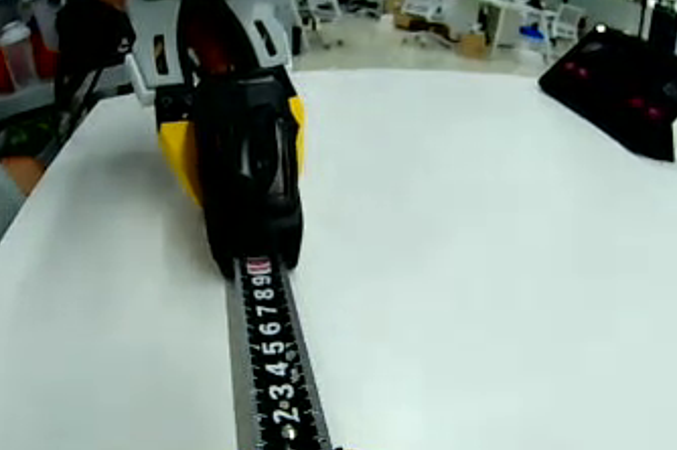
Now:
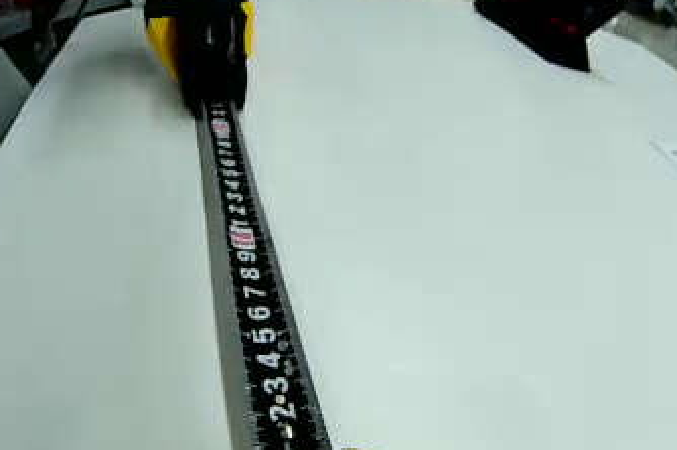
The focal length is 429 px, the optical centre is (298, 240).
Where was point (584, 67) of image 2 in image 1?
[669, 156]
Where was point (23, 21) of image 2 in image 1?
[45, 93]
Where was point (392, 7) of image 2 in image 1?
[453, 91]
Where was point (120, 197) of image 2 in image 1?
[120, 418]
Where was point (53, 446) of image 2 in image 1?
out of view
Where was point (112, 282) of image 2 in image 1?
out of view
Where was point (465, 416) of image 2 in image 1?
out of view
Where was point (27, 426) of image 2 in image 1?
out of view
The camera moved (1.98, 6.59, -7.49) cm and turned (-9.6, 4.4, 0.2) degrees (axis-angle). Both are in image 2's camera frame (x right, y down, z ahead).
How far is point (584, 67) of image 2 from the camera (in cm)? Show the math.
Match in image 1: (669, 156)
Lens distortion: too large to triangulate
Depth by eye ≈ 42.7 cm
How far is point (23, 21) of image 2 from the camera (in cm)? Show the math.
Match in image 1: (45, 93)
Lens distortion: too large to triangulate
Depth by eye ≈ 83.6 cm
